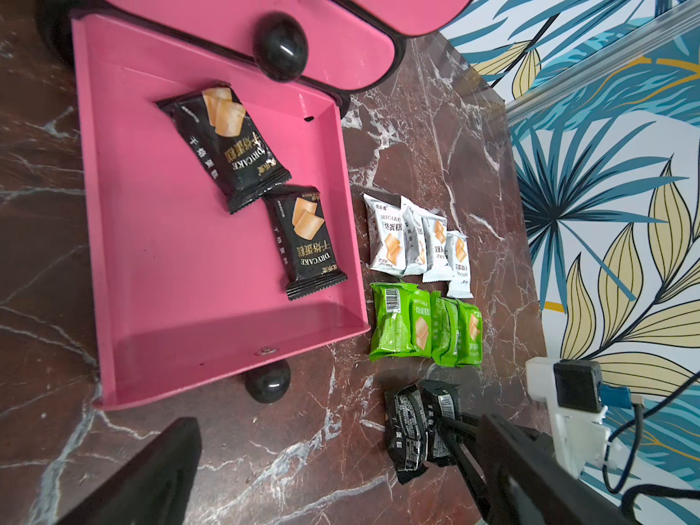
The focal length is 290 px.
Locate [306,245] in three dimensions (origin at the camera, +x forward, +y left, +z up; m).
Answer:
(0.231, 0.035, 0.013)

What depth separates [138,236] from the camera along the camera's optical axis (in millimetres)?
170

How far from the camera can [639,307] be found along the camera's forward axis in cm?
55.5

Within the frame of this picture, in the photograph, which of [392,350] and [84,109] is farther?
[392,350]

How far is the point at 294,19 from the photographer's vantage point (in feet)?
0.502

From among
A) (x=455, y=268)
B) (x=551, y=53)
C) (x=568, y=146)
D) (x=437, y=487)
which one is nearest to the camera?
(x=437, y=487)

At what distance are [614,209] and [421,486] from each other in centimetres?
61.3

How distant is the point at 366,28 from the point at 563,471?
0.686 ft

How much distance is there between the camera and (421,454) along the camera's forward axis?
26.8 cm

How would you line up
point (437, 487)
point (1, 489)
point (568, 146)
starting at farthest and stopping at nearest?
point (568, 146) > point (437, 487) > point (1, 489)

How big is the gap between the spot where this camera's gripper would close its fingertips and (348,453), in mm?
190

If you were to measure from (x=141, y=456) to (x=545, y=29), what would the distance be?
30.94 inches

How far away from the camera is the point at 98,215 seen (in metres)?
0.135

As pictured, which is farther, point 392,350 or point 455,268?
point 455,268

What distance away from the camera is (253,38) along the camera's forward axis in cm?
15.8

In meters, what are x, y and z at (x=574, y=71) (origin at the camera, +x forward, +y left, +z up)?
(0.646, -0.477, 0.383)

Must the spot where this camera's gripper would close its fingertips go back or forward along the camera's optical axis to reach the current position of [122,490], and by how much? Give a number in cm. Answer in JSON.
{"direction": "back", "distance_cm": 3.3}

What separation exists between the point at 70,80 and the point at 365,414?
1.033 feet

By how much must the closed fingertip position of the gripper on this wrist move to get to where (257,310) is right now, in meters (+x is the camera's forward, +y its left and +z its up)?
(0.117, 0.064, 0.017)

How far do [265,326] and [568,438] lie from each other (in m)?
0.276

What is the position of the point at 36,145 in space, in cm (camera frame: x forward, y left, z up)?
(15.4, 17.3, 6.0)

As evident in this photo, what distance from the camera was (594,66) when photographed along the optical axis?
0.627 m

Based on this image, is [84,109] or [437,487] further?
[437,487]

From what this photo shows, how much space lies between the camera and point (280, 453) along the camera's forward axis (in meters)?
0.215

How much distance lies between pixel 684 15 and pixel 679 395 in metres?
0.613

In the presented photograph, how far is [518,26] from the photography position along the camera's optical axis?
551 mm

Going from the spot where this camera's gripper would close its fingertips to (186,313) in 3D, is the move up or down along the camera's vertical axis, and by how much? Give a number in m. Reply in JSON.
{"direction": "up", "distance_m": 0.020}
